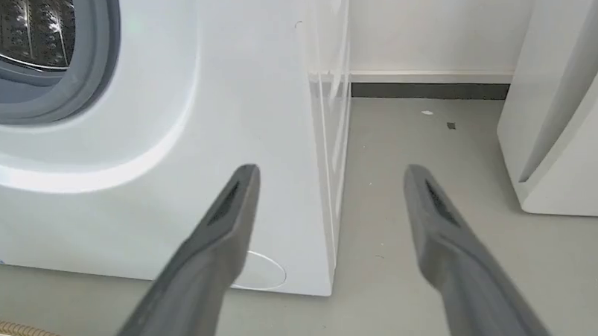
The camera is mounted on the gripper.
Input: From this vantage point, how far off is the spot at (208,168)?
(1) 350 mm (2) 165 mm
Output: (1)
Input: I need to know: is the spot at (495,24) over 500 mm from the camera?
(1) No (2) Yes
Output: (2)
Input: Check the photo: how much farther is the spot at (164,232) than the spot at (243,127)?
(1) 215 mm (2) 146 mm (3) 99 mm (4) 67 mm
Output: (2)
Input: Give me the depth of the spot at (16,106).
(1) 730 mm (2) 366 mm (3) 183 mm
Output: (2)
